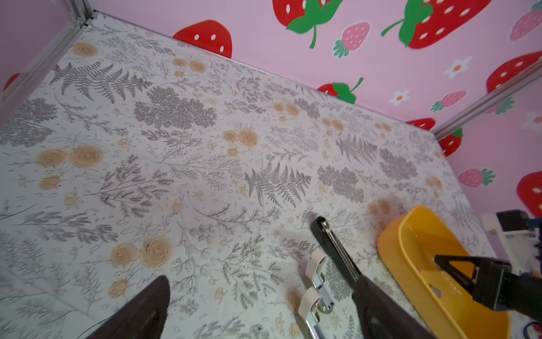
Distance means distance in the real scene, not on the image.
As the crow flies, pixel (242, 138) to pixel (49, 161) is 12.2 inches.
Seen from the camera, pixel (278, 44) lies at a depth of 20.6 inches.
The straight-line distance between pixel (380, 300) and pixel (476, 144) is 36.6 inches.
